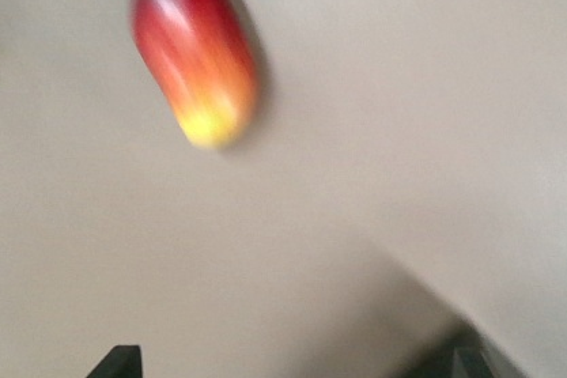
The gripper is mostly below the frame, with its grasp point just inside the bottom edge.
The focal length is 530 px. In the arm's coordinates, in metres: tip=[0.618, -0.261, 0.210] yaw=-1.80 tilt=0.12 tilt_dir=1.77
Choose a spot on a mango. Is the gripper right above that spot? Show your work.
Mango: at (195, 48)
Where the gripper would land: (349, 222)
Gap right in the picture ~ -0.086 m
Gap up in the picture ~ 0.119 m
Picture right, in the arm's axes = (cos(yaw), sin(yaw)) = (cos(-1.80), sin(-1.80)) = (-0.227, -0.974)
Picture up, in the arm's axes = (-sin(yaw), cos(yaw)) = (0.974, -0.227)
Move = gap right * picture right + gap up * picture up = -0.086 * (-0.227, -0.974) + 0.119 * (0.974, -0.227) = (0.135, 0.057) m
New position = tip + move = (0.618, -0.261) + (0.135, 0.057) = (0.753, -0.204) m
Length of the move = sqrt(0.135**2 + 0.057**2) = 0.147 m
Lined up (within 0.02 m)? 0.147 >= 0.02, so no
